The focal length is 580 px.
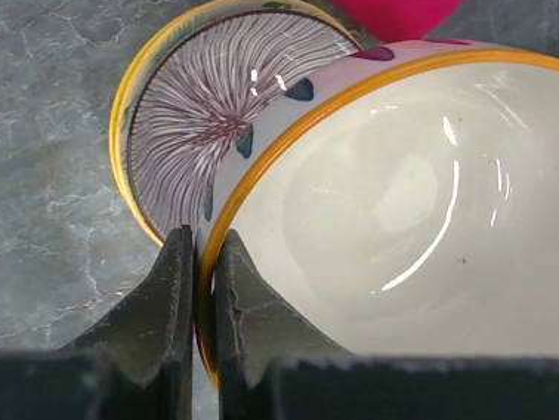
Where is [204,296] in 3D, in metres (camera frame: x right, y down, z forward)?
(-0.013, 0.015, 0.100)

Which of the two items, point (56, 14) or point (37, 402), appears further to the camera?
point (56, 14)

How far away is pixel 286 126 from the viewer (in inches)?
4.59

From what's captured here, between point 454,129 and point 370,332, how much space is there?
0.210 feet

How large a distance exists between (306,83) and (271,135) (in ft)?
0.060

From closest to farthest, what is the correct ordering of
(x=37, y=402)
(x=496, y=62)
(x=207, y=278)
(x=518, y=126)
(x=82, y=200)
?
(x=37, y=402) < (x=207, y=278) < (x=496, y=62) < (x=518, y=126) < (x=82, y=200)

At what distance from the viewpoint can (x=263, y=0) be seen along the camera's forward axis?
0.757 feet

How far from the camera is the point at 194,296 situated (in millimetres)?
99

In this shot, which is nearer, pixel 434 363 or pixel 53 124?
pixel 434 363

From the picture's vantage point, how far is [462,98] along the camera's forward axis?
0.152 m

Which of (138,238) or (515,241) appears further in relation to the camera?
(138,238)

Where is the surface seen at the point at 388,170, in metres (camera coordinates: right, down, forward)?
(0.029, -0.011, 0.162)

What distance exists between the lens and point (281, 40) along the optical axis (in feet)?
0.785

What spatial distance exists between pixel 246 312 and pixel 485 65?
0.084 metres

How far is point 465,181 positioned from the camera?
170mm

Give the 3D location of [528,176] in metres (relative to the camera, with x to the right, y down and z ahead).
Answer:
(0.068, -0.009, 0.166)

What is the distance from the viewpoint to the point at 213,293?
100mm

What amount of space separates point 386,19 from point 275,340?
9.66 inches

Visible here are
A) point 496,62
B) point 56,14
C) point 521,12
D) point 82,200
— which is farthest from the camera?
point 521,12

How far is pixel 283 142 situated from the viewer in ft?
0.377

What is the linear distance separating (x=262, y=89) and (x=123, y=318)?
0.574ft

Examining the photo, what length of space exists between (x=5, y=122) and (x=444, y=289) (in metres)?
0.215

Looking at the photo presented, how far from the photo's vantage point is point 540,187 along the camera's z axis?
0.167m
